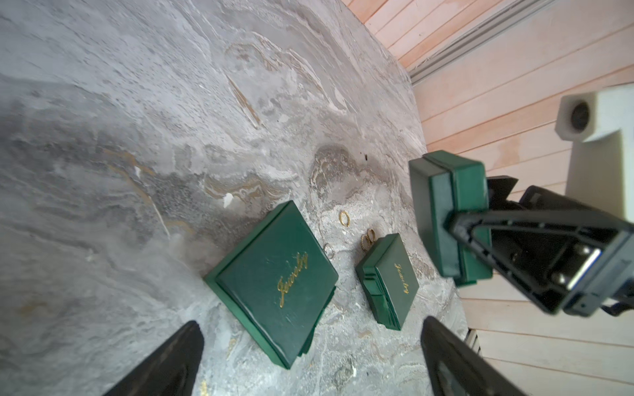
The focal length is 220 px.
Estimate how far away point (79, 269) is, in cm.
11.8
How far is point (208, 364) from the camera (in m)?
0.151
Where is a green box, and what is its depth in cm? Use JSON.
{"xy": [274, 281], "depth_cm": 15.9}
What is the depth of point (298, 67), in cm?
28.6
